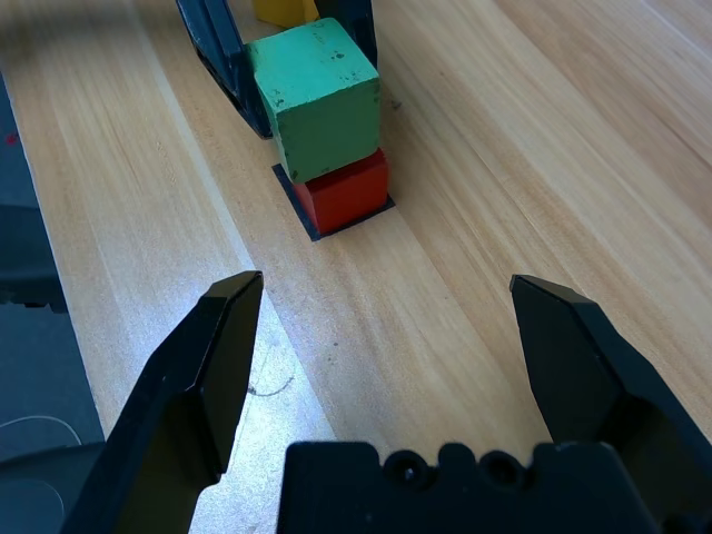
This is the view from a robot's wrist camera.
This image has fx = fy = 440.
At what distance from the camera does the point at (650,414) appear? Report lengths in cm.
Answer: 7.6 cm.
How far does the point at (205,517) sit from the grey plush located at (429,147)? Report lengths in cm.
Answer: I don't see any grey plush in this image.
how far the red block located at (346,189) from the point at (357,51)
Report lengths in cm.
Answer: Best guess: 6.1 cm.
